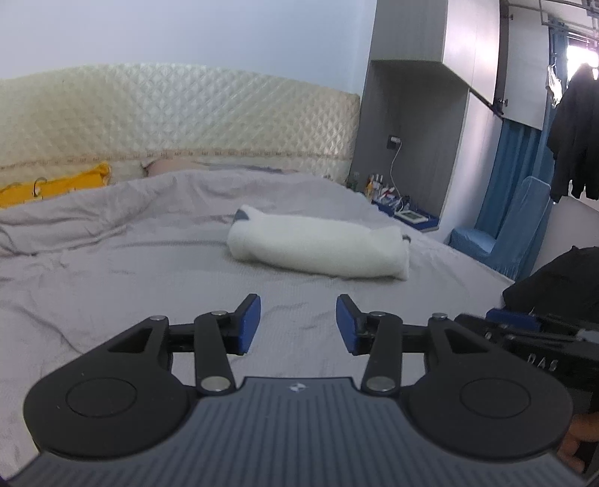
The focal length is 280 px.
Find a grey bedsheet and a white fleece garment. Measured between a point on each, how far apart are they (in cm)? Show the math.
Grey bedsheet: pixel (131, 269), depth ≈ 51.6 cm
White fleece garment: pixel (318, 245), depth ≈ 62.9 cm
Difference across the image ≈ 40.3 cm
Depth difference = 62.9 - 51.6 = 11.3 cm
Straight-line distance = sqrt(difference across the image^2 + depth difference^2) = sqrt(40.3^2 + 11.3^2) = 41.9 cm
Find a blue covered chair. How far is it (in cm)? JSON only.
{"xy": [501, 239], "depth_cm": 124.5}
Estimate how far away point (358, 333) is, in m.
0.102
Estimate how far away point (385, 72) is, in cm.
137.9
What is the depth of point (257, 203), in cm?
89.9
